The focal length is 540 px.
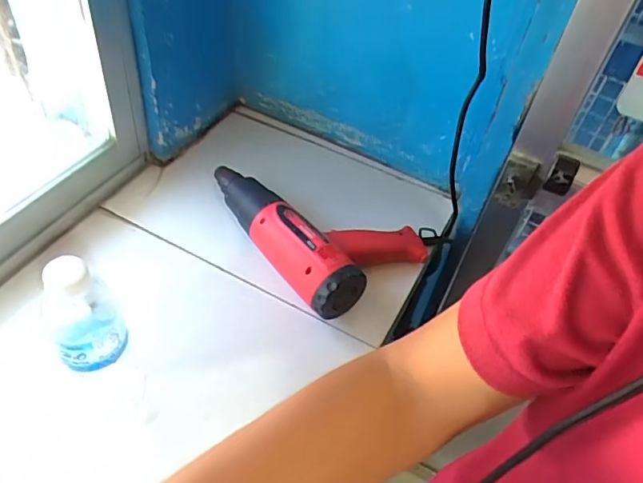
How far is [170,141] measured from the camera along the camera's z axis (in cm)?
79.1

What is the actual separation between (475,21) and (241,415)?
495mm

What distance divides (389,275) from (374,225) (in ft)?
0.764

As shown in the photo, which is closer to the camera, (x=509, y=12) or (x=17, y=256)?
(x=509, y=12)

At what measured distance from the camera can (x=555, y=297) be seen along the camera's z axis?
246 millimetres

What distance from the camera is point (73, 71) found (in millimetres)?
711

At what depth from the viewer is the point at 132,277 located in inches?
25.41

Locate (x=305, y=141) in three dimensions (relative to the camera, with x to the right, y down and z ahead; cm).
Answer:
(-2.5, -16.1, 86.7)

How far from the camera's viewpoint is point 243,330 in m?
0.616

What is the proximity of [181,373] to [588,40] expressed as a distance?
1.733 feet

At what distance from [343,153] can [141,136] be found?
30.5 cm

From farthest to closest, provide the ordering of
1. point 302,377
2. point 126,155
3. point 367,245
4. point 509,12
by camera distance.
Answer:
point 126,155, point 367,245, point 302,377, point 509,12

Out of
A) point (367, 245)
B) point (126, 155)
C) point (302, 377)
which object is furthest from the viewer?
point (126, 155)

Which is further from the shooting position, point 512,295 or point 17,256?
point 17,256

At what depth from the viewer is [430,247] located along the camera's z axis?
708mm

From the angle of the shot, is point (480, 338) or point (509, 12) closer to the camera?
point (480, 338)

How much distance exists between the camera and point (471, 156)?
2.395ft

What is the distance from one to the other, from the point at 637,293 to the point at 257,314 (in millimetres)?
465

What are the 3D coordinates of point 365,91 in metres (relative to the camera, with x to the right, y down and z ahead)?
(0.059, -0.204, 0.728)

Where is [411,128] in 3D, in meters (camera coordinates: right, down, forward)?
(0.131, -0.164, 0.778)

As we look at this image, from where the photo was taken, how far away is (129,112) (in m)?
0.721

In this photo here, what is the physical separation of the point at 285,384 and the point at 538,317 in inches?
15.11

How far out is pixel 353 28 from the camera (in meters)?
0.550
